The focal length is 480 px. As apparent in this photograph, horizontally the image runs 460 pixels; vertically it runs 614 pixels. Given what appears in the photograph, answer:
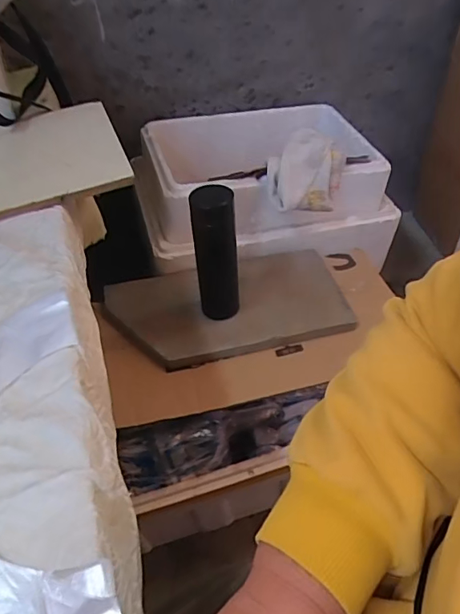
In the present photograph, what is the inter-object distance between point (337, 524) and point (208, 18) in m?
0.877

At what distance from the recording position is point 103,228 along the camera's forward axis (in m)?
0.784

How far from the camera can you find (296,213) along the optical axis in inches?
33.95

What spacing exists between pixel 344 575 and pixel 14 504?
23.6cm

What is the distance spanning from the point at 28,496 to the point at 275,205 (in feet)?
2.033

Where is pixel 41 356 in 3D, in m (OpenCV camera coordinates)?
(-0.170, 0.044, 0.432)

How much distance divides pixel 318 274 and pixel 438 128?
518 mm

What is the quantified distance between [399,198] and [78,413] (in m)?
1.093

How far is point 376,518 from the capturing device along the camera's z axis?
0.863 feet

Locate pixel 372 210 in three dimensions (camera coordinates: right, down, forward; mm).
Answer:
(268, -182, 904)

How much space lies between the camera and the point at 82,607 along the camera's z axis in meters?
0.297

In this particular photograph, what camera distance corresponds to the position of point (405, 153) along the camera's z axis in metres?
1.160

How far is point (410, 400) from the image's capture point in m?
0.293

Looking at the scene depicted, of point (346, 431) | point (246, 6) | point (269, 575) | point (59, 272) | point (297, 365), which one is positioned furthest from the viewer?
point (246, 6)

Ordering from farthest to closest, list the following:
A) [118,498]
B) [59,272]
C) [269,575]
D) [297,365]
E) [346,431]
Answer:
[297,365], [59,272], [118,498], [346,431], [269,575]

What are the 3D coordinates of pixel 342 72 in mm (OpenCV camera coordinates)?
(231, -480, 986)

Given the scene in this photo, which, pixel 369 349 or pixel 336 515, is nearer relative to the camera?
pixel 336 515

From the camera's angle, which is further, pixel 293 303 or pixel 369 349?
pixel 293 303

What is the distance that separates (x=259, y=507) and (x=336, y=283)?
0.431m

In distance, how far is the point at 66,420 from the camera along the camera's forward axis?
0.388 m

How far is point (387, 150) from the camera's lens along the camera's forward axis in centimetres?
115.5

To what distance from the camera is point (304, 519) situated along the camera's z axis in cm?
26.9
